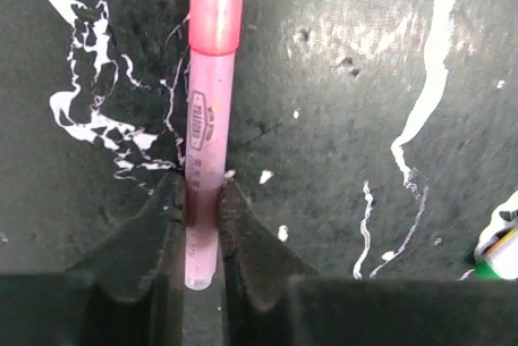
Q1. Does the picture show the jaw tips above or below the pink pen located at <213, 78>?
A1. below

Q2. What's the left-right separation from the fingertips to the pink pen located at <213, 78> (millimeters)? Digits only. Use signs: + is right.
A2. 3

